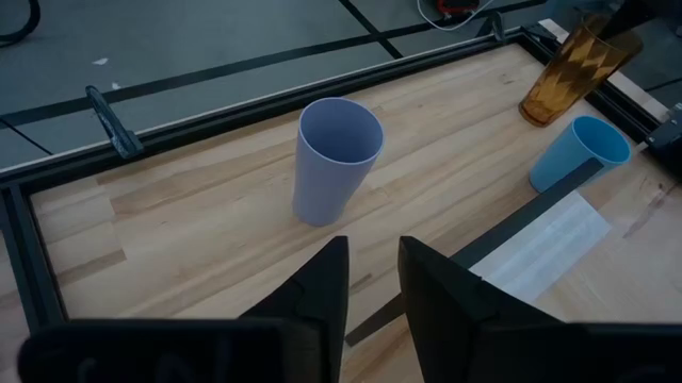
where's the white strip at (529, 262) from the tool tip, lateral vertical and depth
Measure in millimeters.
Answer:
right 124 mm / down 76 mm / forward 121 mm
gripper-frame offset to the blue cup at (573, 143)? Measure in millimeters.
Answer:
right 275 mm / down 29 mm / forward 325 mm
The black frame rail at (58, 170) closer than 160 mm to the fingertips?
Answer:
nope
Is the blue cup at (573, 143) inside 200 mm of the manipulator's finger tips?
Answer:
nope
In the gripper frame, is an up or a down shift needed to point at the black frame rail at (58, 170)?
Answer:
down
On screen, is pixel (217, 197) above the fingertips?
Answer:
yep
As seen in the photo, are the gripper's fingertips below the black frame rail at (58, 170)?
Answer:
yep
